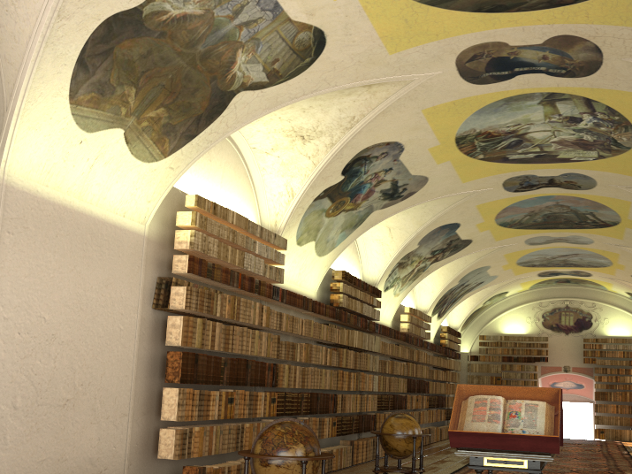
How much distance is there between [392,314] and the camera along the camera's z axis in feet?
87.3

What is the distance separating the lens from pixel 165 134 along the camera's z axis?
37.9ft

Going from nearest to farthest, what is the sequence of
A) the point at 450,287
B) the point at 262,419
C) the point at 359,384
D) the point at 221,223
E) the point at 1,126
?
the point at 1,126, the point at 221,223, the point at 262,419, the point at 359,384, the point at 450,287

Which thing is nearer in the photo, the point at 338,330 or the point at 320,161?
the point at 320,161

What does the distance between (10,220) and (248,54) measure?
4.05 metres

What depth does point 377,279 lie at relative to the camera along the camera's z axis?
23580 mm

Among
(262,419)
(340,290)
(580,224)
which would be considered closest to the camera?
(262,419)

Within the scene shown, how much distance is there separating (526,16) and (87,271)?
736cm

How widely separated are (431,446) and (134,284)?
59.4 ft

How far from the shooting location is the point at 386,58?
12.8 m

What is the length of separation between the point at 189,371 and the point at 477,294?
2679 cm

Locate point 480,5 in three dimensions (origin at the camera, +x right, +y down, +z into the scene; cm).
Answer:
(241, -338, 1150)

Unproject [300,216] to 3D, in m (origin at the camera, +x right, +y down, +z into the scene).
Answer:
(-0.31, -0.44, 16.65)

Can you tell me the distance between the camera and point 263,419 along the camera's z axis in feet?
50.9

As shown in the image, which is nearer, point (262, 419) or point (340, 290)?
point (262, 419)

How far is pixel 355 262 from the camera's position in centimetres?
2308

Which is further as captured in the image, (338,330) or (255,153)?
(338,330)

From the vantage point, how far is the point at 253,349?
14408mm

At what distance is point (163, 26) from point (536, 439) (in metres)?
6.66

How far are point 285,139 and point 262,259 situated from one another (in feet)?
7.83

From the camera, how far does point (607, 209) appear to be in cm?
2238

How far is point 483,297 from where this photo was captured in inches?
1461

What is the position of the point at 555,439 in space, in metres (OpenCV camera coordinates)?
(2.67, 2.25, 8.52)
